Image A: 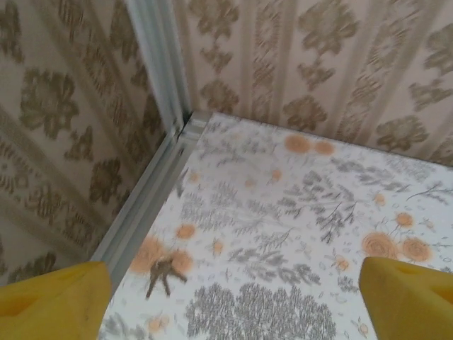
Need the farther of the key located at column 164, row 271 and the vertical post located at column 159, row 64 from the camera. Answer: the vertical post
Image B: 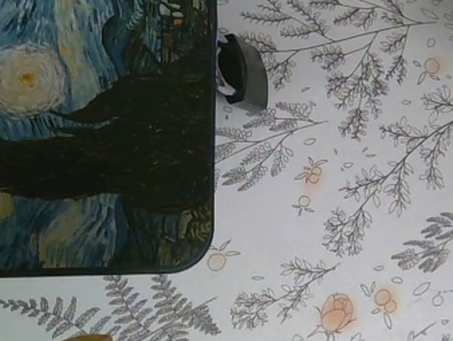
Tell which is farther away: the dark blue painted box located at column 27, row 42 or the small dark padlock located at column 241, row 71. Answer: the small dark padlock
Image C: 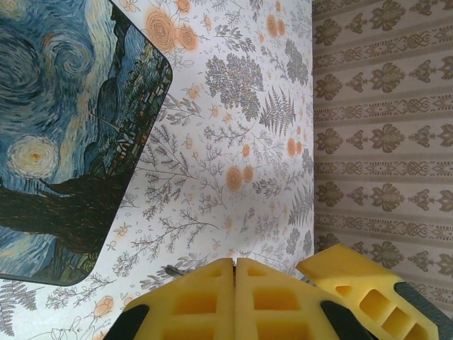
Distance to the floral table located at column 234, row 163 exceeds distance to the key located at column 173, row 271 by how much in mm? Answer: 97 mm
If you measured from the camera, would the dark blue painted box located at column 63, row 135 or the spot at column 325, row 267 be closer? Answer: the spot at column 325, row 267
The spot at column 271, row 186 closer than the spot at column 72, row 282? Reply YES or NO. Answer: NO
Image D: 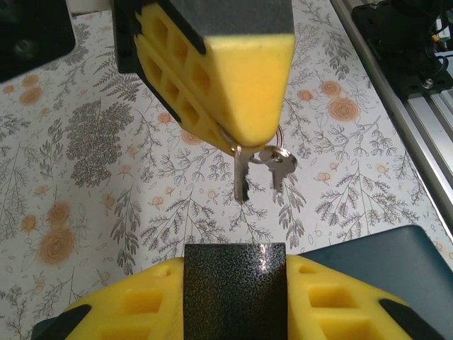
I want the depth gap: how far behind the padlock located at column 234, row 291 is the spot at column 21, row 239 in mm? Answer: 257 mm
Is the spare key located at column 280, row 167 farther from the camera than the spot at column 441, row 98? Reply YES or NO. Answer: NO
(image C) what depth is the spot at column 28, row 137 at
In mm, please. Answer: 143 mm
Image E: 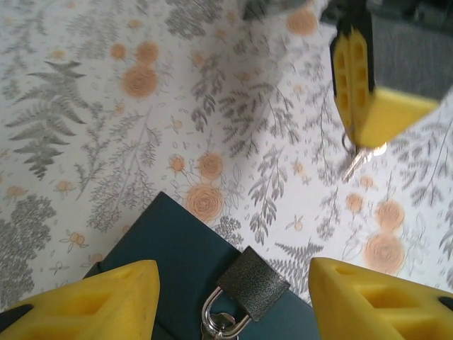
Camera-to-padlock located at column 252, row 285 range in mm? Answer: 150 mm
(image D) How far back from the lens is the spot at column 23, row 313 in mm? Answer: 293 mm
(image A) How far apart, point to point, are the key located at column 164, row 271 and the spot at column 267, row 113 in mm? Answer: 286 mm
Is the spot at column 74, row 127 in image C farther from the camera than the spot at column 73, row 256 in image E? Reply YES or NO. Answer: NO
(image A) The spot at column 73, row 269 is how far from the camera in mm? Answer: 82 mm
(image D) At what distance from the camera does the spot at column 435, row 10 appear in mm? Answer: 331 mm
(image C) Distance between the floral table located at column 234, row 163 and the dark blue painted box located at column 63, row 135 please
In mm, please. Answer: 284 mm
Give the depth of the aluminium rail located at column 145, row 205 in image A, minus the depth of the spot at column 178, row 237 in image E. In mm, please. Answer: 206 mm
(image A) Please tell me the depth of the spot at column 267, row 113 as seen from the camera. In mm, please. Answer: 455 mm
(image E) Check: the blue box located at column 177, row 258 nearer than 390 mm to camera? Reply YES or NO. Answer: YES
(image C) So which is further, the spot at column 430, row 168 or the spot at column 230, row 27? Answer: the spot at column 430, row 168
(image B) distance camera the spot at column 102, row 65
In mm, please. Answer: 177 mm
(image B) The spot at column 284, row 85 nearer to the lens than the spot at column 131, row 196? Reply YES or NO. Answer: NO
